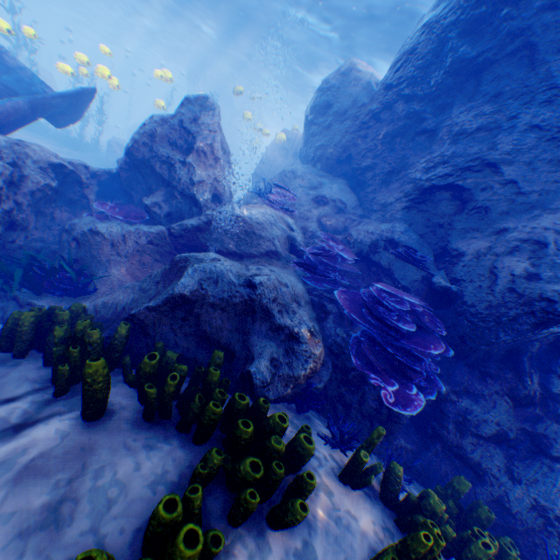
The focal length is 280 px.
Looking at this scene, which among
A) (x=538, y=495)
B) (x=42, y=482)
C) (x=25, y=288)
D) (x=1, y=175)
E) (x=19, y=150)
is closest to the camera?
(x=42, y=482)

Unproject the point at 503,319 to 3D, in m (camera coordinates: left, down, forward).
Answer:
(-3.28, 0.58, 4.11)

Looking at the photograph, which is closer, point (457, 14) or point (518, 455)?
point (518, 455)

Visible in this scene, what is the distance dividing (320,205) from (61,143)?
2200cm

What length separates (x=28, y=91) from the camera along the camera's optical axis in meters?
8.09

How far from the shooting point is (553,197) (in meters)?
4.81

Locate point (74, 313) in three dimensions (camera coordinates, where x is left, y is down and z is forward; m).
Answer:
(2.80, 0.46, 3.82)

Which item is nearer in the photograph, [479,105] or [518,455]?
[518,455]

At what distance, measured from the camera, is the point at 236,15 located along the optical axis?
19.9m

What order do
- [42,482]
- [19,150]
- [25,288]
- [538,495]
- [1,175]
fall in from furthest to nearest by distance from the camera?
1. [19,150]
2. [25,288]
3. [1,175]
4. [538,495]
5. [42,482]

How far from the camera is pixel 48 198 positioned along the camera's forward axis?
622cm

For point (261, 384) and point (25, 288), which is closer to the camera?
point (261, 384)

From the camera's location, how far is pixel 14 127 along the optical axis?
737 cm

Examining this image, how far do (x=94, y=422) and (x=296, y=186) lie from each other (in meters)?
8.36

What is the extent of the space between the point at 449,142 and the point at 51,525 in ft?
27.2

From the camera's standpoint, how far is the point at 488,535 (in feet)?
9.95

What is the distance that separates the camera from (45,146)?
17641 millimetres

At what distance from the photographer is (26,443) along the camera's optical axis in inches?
88.3

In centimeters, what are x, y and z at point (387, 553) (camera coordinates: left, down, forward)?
(-85, 218, 223)

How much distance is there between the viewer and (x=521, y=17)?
17.2 feet

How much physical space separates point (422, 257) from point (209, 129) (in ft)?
19.4

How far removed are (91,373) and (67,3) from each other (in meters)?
56.0

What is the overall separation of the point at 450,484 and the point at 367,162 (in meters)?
7.73
